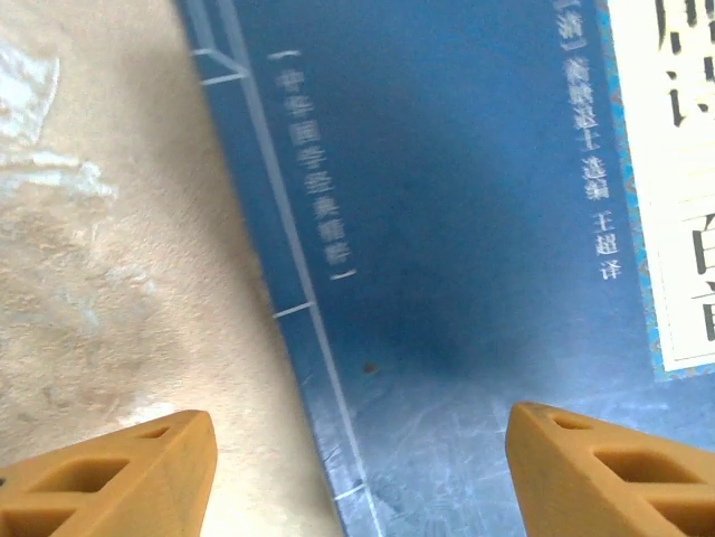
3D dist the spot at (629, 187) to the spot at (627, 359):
0.038 m
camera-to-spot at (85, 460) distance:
0.072 m
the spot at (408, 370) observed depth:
0.097 m
